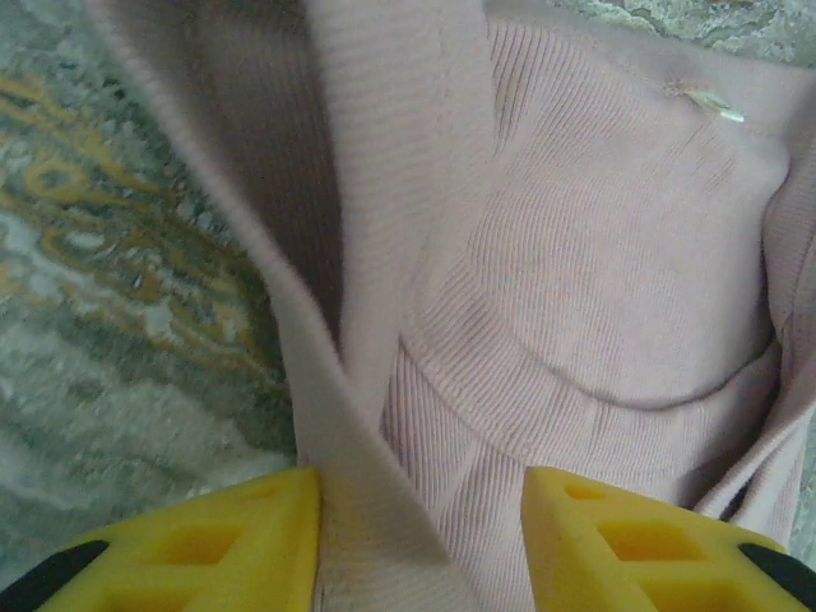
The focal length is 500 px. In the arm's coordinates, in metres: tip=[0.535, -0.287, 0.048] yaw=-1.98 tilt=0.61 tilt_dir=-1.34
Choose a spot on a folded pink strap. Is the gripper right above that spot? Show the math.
Folded pink strap: at (370, 383)
Spot straight below the gripper: (418, 492)
Offset right in the image ≈ -0.005 m
Offset up in the image ≈ 0.019 m
Image right, in the arm's axes = (cos(yaw), sin(yaw)) = (cos(-1.98), sin(-1.98)) = (-0.398, -0.917)
Image up, in the arm's axes = (-sin(yaw), cos(yaw)) = (0.917, -0.398)
Move = offset right × image right + offset up × image up = -0.005 × (-0.398, -0.917) + 0.019 × (0.917, -0.398) = (0.019, -0.003) m
Goal = tip + move = (0.535, -0.287) + (0.019, -0.003) = (0.554, -0.290) m
Distance to move = √(0.019² + (-0.003)²) = 0.019 m
Lined up (within 0.02 m)? 0.019 < 0.02, so yes
